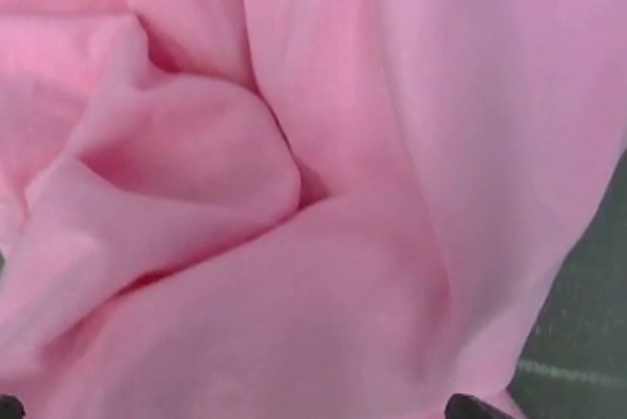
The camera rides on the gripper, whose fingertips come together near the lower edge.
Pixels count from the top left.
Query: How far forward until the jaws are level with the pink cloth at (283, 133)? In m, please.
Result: 0.108
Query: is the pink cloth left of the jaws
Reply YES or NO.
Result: NO
